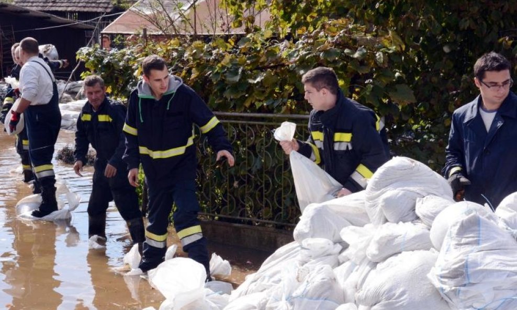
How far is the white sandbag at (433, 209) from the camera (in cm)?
369.1
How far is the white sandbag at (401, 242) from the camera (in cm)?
356.4
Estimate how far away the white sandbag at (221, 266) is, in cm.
573.0
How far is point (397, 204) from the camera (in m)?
3.887
